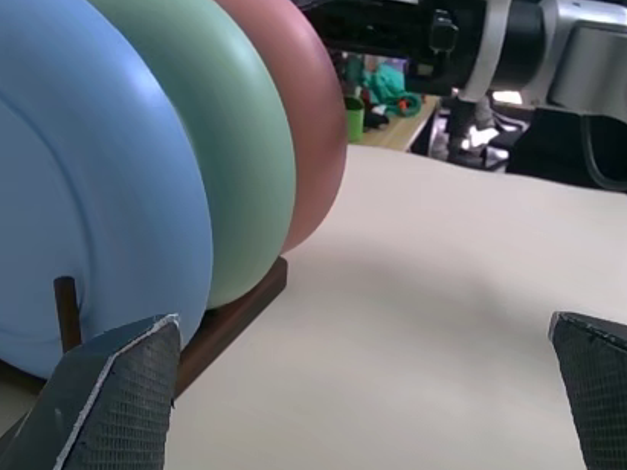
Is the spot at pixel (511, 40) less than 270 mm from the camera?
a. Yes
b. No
b. No
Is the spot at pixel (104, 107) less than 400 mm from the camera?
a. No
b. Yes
b. Yes
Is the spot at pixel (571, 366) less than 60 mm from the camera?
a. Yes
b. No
b. No
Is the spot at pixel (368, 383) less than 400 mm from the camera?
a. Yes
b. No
a. Yes
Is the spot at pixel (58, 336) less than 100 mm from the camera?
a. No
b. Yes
a. No
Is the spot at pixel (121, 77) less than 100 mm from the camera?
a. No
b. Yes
a. No
